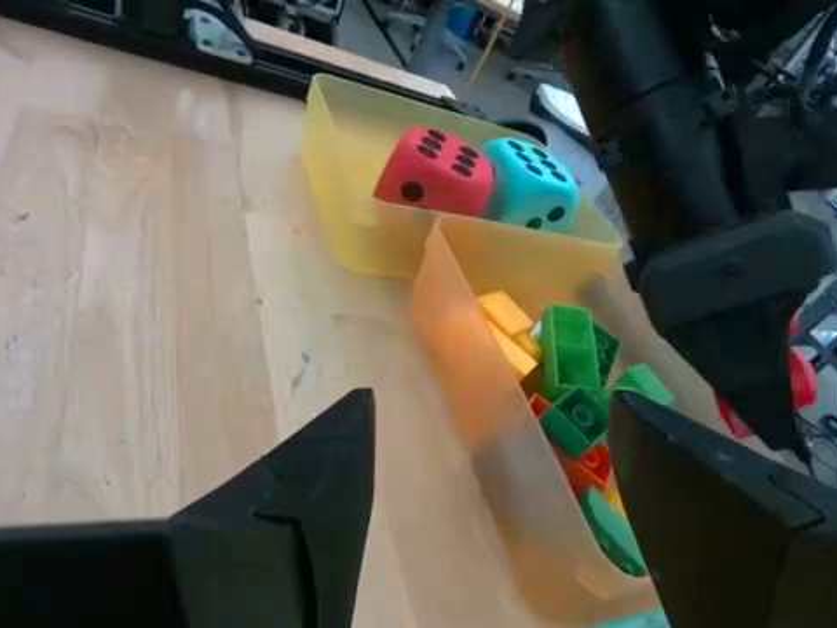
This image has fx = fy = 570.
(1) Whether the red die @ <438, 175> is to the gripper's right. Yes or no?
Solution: No.
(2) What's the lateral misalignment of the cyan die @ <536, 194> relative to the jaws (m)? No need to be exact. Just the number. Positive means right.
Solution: 0.06
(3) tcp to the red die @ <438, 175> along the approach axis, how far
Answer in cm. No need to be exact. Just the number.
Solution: 32
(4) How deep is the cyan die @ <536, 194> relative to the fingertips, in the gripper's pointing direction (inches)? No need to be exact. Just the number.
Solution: 15
